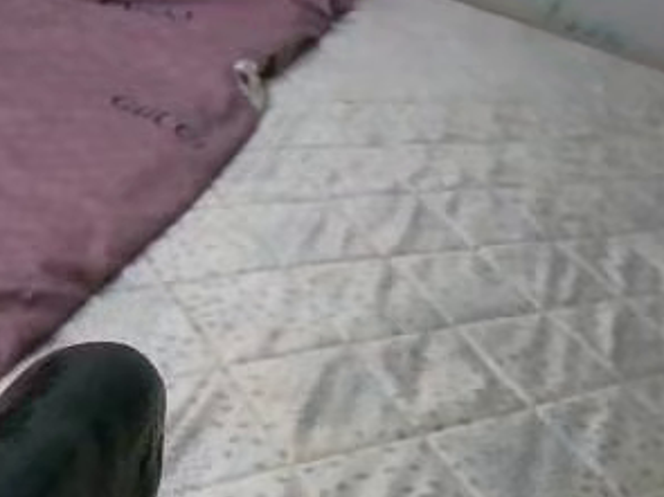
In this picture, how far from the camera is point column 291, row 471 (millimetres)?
roughly 561 mm

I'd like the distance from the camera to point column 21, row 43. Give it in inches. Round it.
roughly 37 in

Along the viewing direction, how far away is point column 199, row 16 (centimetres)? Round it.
roughly 108 cm

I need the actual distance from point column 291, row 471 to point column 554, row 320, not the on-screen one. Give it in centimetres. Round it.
roughly 31 cm

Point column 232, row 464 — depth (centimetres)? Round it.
roughly 56 cm

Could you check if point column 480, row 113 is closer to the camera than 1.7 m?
yes

